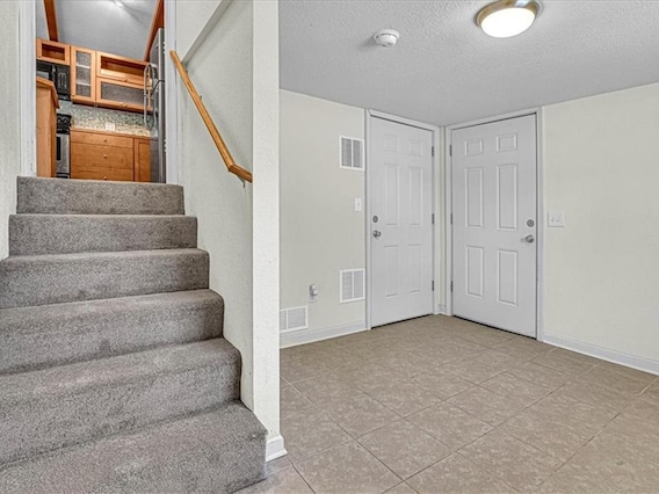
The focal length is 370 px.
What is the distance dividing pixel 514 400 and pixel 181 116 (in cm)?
288

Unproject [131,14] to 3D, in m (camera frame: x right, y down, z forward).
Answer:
(-2.02, -2.38, 3.89)

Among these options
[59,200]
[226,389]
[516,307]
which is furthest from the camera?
[516,307]

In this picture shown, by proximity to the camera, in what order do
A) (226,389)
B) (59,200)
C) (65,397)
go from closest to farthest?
1. (65,397)
2. (226,389)
3. (59,200)

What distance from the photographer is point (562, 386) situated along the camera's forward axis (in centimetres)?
237

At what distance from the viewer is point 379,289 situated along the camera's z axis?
3.71m

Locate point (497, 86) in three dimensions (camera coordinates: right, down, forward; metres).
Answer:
(1.29, -1.23, 2.82)

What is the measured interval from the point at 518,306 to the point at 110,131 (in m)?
4.98

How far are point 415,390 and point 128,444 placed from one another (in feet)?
5.24

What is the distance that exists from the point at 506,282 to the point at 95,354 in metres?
3.35

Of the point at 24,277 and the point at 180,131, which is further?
the point at 180,131

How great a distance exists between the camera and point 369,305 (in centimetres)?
362

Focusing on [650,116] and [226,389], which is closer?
[226,389]

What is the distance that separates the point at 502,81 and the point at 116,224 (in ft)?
9.11

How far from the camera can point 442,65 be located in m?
2.47

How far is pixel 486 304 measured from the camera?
376 centimetres

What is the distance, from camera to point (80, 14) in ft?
12.9

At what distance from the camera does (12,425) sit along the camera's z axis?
1.28m

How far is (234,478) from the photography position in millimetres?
1440

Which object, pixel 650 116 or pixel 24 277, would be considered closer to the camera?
pixel 24 277

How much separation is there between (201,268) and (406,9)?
1723 mm

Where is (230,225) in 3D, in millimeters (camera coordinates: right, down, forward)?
(-481, -104, 1832)

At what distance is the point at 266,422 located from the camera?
1.62 metres
